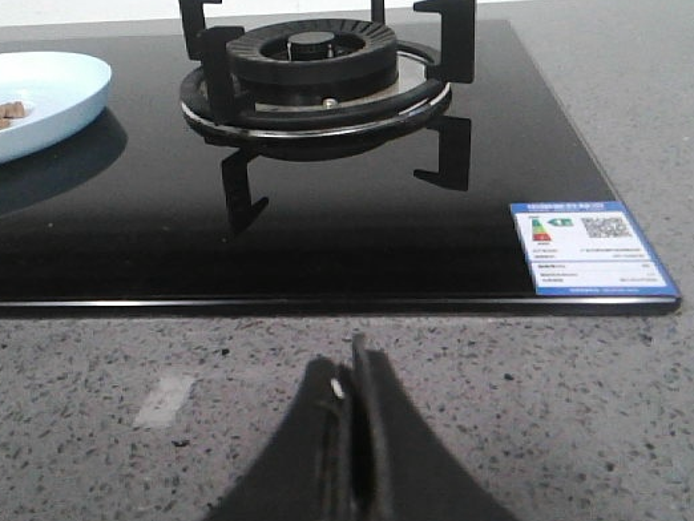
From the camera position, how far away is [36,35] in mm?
652

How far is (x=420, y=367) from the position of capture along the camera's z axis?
0.692 ft

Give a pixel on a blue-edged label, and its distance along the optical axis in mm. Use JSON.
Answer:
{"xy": [588, 247], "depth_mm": 250}

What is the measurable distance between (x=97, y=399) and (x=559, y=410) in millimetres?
139

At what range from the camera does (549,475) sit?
0.575 feet

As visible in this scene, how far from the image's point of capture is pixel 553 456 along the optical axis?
0.180 metres

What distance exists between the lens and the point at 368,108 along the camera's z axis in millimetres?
364

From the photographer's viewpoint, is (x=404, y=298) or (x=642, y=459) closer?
(x=642, y=459)

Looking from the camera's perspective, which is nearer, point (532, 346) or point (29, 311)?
point (532, 346)

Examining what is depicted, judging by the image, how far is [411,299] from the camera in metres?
0.233

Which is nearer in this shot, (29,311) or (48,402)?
(48,402)

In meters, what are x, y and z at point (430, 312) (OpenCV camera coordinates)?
(0.029, 0.018, 0.232)

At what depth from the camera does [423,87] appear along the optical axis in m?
0.386

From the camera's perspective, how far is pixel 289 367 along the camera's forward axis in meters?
0.214

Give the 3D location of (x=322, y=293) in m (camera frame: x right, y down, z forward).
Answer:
(-0.009, 0.012, 0.239)

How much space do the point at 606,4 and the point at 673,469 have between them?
0.552 m

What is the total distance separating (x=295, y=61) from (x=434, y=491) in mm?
343

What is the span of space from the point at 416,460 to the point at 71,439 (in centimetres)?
14.6
